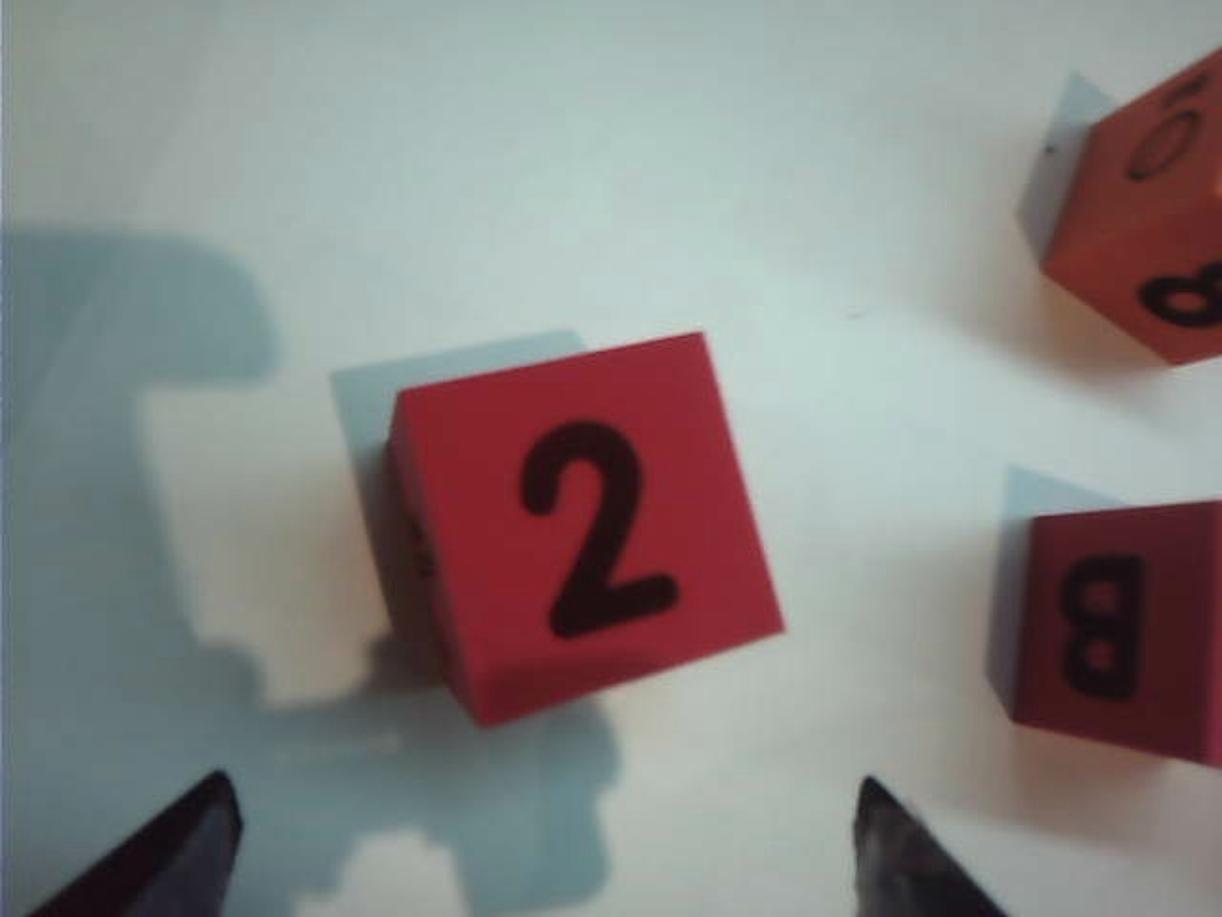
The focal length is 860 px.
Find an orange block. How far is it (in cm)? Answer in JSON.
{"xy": [1135, 247], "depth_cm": 20.6}
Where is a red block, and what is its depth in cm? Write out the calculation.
Location: (575, 491)
Edges: (537, 366), (623, 679)
Size in pixels = √((623 − 537)² + (679 − 366)²) = 325 px
True size ≈ 4.9 cm
Distance = focal length × true size ÷ size in pixels = 860 × 4.9 ÷ 325 = 13.0 cm
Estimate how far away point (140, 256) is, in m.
0.164
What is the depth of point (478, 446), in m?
0.127
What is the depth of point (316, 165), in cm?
17.7
